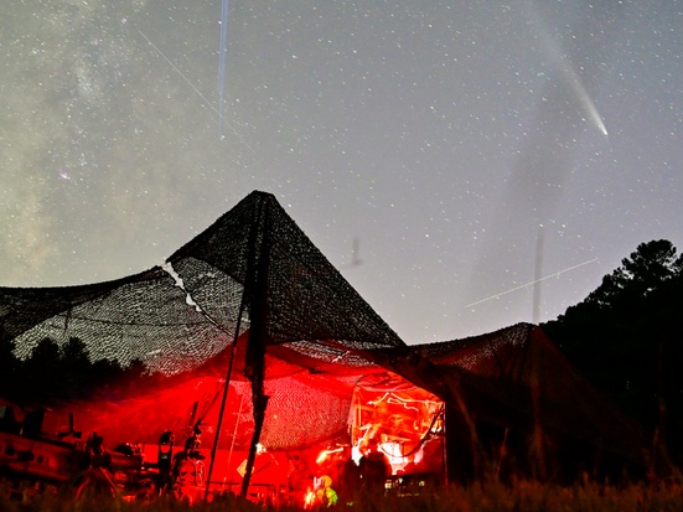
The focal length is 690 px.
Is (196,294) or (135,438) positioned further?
(135,438)

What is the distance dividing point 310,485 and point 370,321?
4.92 meters

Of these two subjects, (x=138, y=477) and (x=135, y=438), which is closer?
(x=138, y=477)

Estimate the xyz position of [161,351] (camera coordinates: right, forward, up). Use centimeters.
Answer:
(-282, 1072, -151)

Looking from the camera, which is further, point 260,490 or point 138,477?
point 260,490

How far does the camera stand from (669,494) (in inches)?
159

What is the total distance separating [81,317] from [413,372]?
4.64 m

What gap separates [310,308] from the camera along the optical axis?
321 inches

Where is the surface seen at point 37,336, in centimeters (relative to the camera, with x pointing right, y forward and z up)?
(-437, 971, -117)

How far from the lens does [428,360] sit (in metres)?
9.47

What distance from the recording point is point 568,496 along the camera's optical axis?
3.96m

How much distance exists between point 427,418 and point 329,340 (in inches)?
221

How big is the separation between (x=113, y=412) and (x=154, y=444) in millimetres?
1790

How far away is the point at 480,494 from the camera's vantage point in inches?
155

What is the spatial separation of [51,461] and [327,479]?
526cm

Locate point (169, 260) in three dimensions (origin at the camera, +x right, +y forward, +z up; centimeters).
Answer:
(-218, 858, -8)

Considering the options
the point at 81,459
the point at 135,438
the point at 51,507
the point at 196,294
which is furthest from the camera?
the point at 135,438

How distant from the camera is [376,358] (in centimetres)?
908

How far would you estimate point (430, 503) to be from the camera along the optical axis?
12.8 feet

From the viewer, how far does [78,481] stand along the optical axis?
6.48m

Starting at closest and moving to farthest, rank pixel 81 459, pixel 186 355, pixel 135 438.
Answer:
1. pixel 81 459
2. pixel 186 355
3. pixel 135 438

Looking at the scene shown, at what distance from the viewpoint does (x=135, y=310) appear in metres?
9.66

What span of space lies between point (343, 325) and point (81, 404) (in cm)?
578
